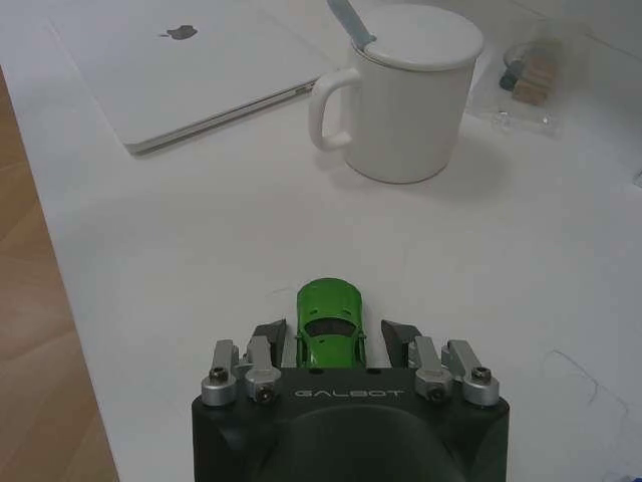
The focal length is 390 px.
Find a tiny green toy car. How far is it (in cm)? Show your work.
Position in the image: (331, 336)
Edges: (298, 323), (361, 323)
Size in pixels = 361 - 298 = 63 px
Real size ~ 3.3 cm
Distance from the camera = focal length * real size / size in pixels = 390 * 3.3 / 63 = 20.4 cm
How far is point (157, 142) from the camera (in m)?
0.324
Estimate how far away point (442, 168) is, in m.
0.313
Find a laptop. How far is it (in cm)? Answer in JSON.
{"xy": [173, 69], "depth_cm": 38.4}
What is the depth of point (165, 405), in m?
0.205
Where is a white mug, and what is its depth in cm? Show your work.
Position in the image: (404, 94)
Edges: (330, 73), (463, 109)
Size in pixels = sqrt((463 - 330)**2 + (109 - 73)**2) = 138 px
Real size ~ 9.5 cm
Distance from the camera = focal length * real size / size in pixels = 390 * 9.5 / 138 = 26.8 cm
